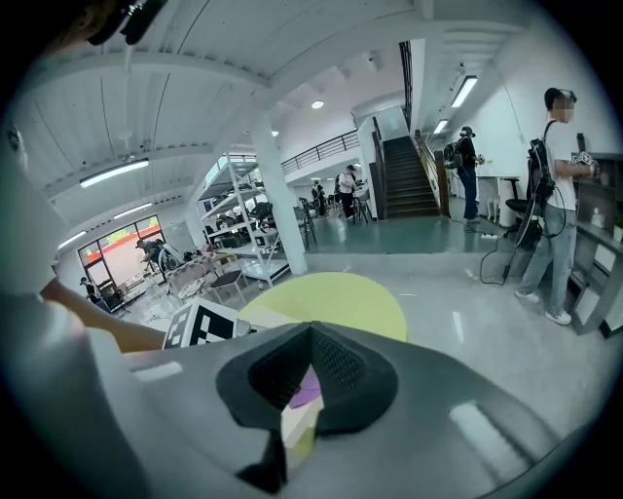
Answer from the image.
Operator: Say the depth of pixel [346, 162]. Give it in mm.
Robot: 6204 mm
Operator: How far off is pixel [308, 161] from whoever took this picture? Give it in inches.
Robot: 273.3 in
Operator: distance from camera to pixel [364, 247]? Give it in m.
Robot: 2.029 m
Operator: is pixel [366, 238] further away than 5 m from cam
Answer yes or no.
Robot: no
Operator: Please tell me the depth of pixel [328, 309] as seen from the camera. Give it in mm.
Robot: 487 mm
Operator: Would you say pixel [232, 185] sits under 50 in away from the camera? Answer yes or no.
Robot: no
